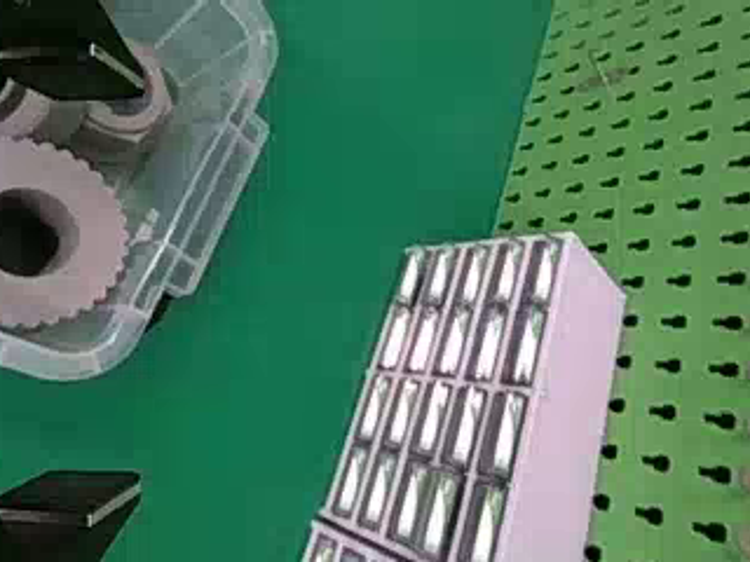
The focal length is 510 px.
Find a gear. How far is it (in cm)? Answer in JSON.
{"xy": [26, 176], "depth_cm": 28.0}
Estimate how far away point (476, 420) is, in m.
0.460
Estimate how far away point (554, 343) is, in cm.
46.5
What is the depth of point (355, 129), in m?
0.594
